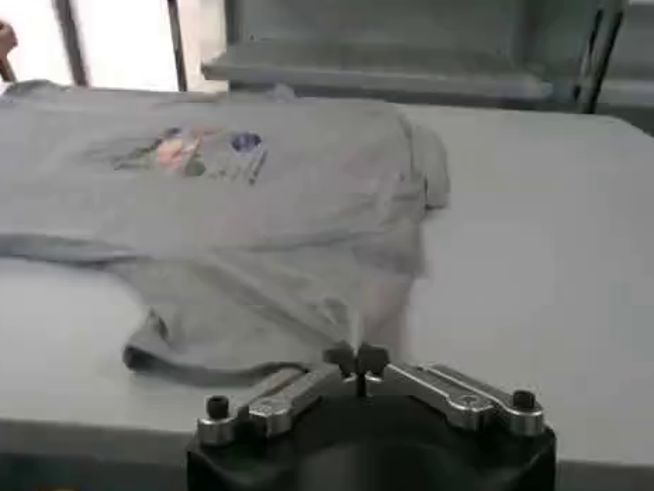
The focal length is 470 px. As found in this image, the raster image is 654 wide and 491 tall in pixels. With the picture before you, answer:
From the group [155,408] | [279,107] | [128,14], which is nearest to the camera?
[155,408]

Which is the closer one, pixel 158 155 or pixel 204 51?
pixel 158 155

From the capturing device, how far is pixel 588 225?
37.9cm

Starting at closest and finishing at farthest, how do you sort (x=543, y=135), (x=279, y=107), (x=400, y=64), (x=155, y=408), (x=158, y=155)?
(x=155, y=408) → (x=158, y=155) → (x=543, y=135) → (x=279, y=107) → (x=400, y=64)

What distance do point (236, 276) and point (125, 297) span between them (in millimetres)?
67

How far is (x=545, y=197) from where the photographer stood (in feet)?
1.392

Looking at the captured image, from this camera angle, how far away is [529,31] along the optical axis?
140.1 centimetres

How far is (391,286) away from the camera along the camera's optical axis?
298 millimetres

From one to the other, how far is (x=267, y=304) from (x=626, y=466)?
7.67 inches

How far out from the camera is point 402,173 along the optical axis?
0.456 metres

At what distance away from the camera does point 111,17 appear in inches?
69.90

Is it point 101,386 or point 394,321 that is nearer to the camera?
point 101,386

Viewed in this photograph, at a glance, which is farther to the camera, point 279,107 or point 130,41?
point 130,41

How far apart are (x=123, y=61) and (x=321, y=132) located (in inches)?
63.66

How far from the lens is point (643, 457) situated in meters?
0.193

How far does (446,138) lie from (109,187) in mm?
377

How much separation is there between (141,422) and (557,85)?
126.3 centimetres

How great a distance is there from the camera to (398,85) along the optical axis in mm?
1182

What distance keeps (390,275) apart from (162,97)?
51.7 cm

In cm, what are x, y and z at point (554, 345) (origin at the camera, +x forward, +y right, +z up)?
(25.4, 12.8, -5.6)

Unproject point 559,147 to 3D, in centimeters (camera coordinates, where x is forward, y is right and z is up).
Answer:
(55.2, 28.0, 11.8)

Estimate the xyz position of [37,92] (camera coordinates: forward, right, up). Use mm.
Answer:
(685, -416, 220)

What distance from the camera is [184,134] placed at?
0.547m
